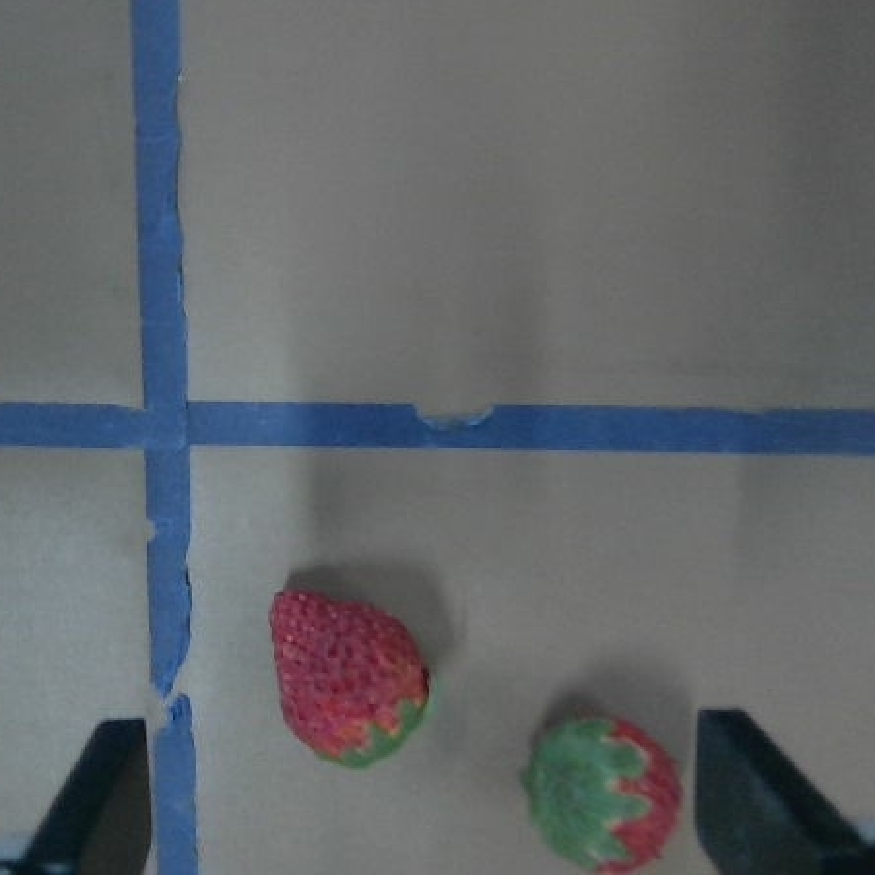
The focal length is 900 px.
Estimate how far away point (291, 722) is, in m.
0.185
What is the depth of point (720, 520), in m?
0.197
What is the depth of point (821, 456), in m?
0.194
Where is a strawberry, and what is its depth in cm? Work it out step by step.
Location: (352, 672)
Endpoints: (343, 601), (363, 764)
Size in pixels = √((363 − 343)² + (764 − 601)²) = 164 px
Real size ≈ 3.3 cm
Depth = focal length × real size / size in pixels = 900 × 3.3 / 164 = 18.1 cm
